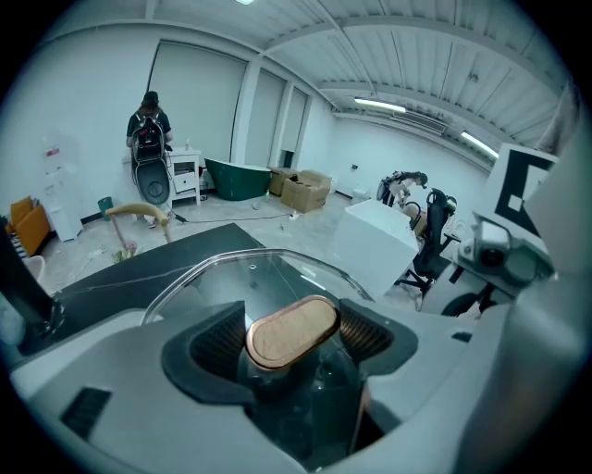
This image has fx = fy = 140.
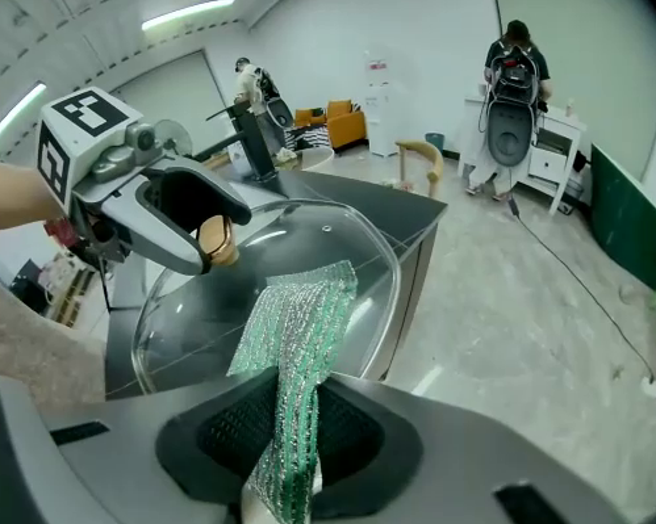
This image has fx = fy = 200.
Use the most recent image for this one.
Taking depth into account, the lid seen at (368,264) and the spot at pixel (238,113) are 0.4 m apart.
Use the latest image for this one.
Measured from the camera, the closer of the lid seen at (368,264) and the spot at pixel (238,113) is the lid seen at (368,264).
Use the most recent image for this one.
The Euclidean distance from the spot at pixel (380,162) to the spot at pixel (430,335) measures 2.2 m.
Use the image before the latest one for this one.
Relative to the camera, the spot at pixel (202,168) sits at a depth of 2.0 m.
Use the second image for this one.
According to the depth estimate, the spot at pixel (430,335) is 0.9 m from the camera.
